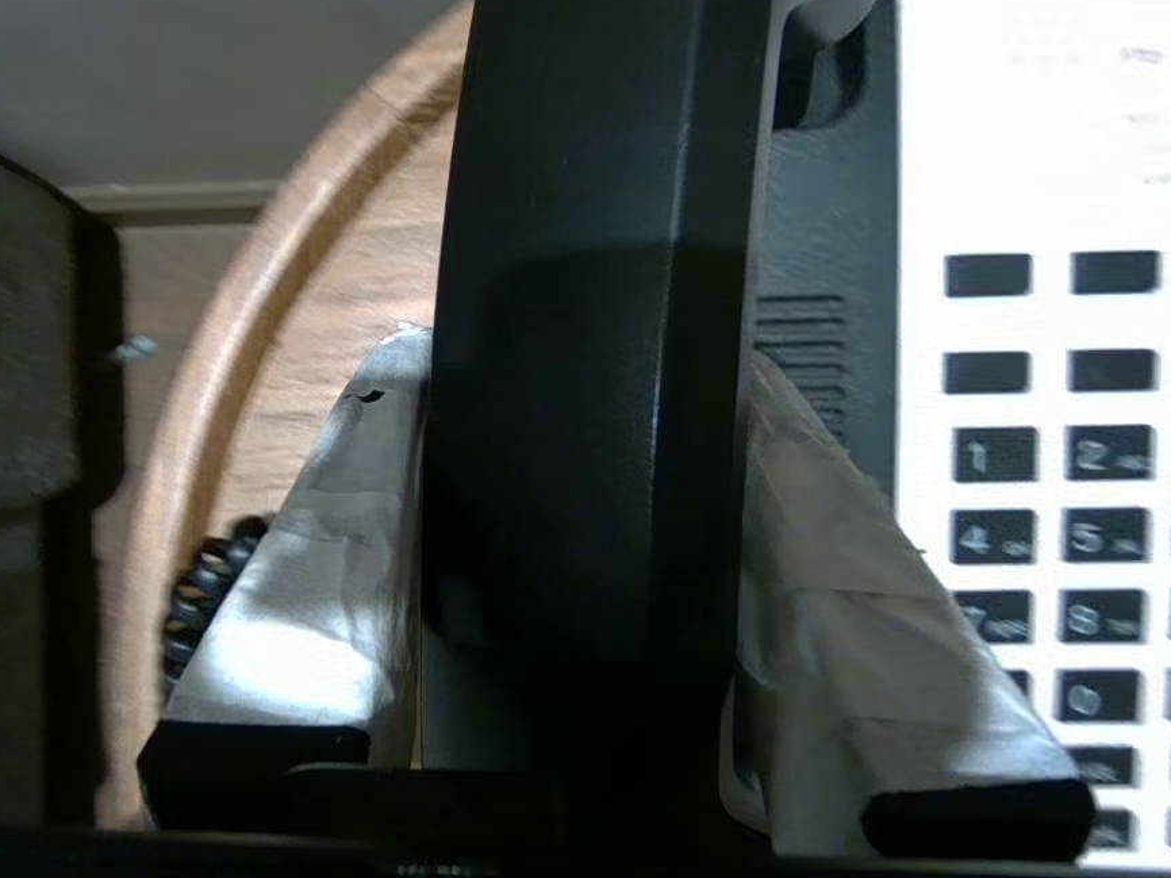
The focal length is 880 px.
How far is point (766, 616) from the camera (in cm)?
9.3
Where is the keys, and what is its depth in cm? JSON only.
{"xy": [1105, 540], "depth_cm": 17.2}
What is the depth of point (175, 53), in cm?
52.7
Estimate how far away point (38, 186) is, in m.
0.690
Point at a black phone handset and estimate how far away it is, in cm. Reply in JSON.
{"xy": [592, 244], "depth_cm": 10.5}
